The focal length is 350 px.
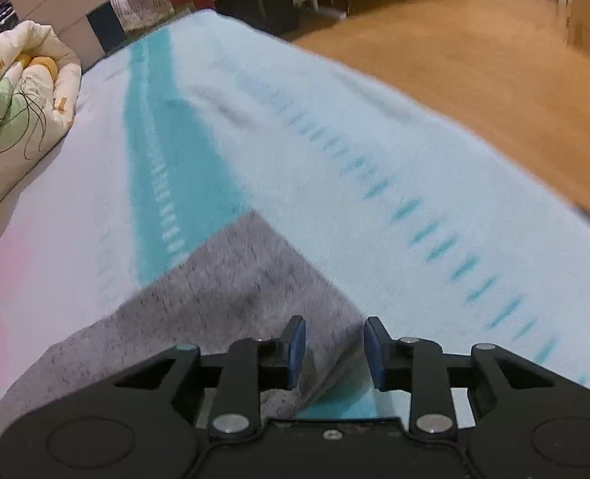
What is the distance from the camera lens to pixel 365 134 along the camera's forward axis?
0.298 m

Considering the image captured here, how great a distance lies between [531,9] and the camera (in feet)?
4.011

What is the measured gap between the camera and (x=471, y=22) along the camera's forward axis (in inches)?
46.41

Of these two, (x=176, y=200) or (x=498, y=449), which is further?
(x=176, y=200)

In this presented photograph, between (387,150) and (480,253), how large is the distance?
0.122 m

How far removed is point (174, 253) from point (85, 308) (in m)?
0.104

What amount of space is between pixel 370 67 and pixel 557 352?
3.770 feet

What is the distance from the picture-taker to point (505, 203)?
0.711 ft

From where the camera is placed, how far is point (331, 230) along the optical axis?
0.244m

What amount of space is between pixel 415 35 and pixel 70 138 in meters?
1.265

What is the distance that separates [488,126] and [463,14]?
0.953 metres

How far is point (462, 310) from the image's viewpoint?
18.3 centimetres

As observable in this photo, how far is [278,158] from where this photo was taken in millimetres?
307

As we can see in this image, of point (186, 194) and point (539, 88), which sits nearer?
point (186, 194)

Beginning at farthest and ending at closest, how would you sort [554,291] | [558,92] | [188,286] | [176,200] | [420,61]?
[420,61]
[558,92]
[176,200]
[188,286]
[554,291]

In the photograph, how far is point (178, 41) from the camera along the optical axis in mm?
681

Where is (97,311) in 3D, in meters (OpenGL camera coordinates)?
(-0.172, -0.060, -0.260)

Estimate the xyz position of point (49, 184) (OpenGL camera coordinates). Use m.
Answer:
(-0.399, 0.088, -0.452)

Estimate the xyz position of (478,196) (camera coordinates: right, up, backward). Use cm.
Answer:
(13.3, 3.2, -22.6)

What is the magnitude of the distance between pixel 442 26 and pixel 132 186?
4.721 ft

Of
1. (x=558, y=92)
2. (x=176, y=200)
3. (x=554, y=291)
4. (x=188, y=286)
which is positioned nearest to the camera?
(x=554, y=291)

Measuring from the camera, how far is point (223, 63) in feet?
1.635

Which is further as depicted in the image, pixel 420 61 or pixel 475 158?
pixel 420 61
